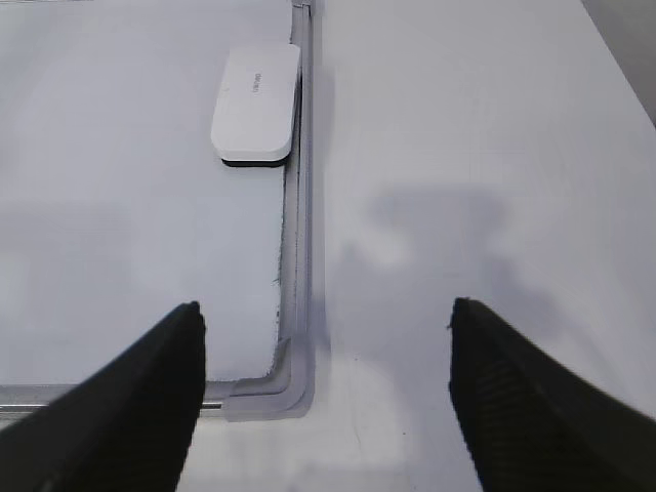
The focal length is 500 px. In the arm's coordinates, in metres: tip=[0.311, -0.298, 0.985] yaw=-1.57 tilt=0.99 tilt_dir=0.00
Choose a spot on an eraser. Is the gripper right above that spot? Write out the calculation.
Eraser: pixel (257, 100)
Going straight down, the gripper lands at: (320, 456)
Offset right in the picture ~ -0.048 m
Offset up in the picture ~ 0.257 m
Picture right, in the arm's axes = (cos(yaw), sin(yaw)) = (cos(-1.57), sin(-1.57)) = (0.001, -1.000)
Picture up, in the arm's axes = (-sin(yaw), cos(yaw)) = (1.000, 0.001)
Move = offset right * picture right + offset up * picture up = -0.048 * (0.001, -1.000) + 0.257 * (1.000, 0.001) = (0.257, 0.048) m
Goal = tip + move = (0.311, -0.298) + (0.257, 0.048) = (0.568, -0.250) m
Length of the move = sqrt(0.257**2 + 0.048**2) = 0.261 m
Lined up (within 0.02 m)? 0.261 >= 0.02, so no
